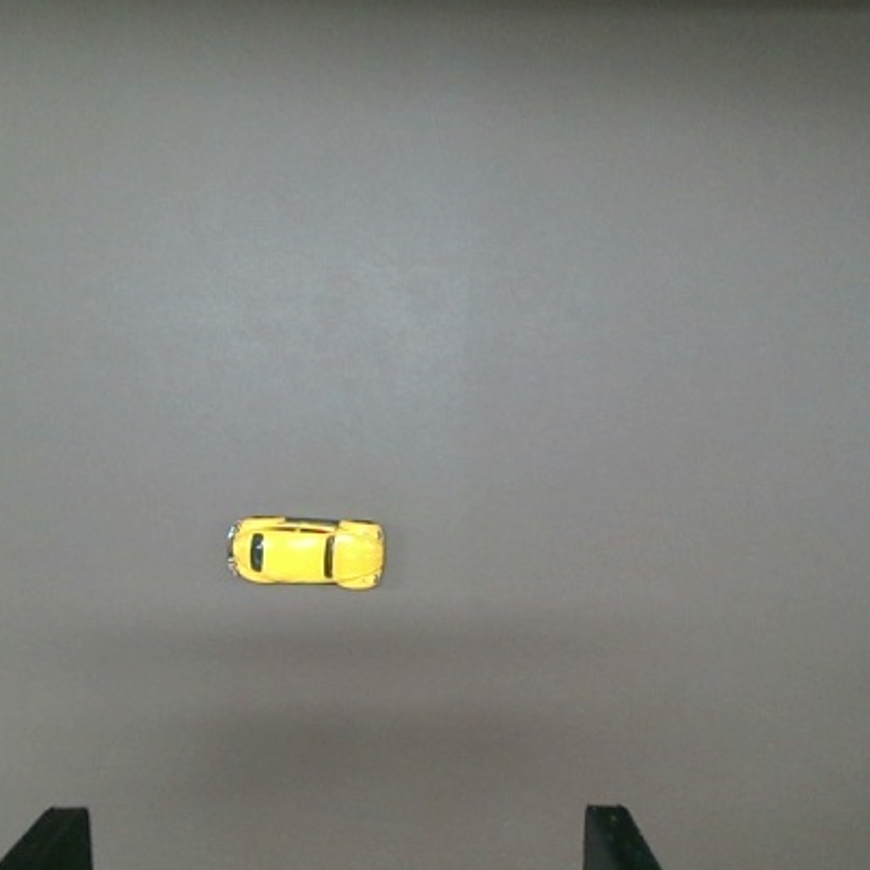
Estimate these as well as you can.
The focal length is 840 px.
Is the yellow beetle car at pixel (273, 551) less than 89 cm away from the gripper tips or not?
Yes
